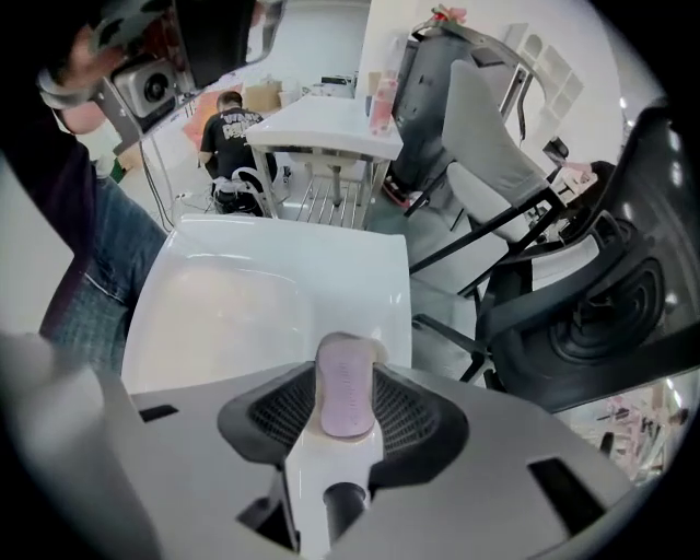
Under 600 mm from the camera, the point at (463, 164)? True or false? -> true
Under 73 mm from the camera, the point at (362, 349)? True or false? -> false
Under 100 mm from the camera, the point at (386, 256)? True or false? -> false
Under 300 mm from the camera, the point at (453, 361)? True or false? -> false
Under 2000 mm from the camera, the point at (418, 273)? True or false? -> true
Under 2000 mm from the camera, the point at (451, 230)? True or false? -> true
